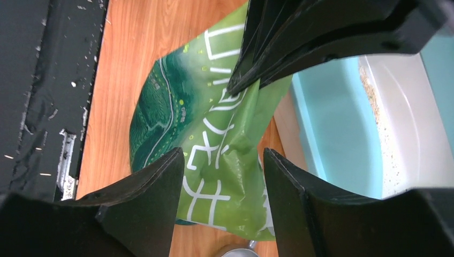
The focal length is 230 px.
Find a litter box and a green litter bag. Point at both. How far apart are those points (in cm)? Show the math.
Litter box: pixel (358, 92), depth ≈ 25.4 cm
Green litter bag: pixel (189, 116), depth ≈ 20.7 cm
Offset in the image plane ≈ 18.3 cm
Depth offset = 25.4 − 20.7 = 4.7 cm
Total distance = √(offset in the image plane² + depth offset²) = √(18.3² + 4.7²) = 18.9 cm
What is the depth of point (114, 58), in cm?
31.5
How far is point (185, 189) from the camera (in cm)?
15.5
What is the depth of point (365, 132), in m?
0.255
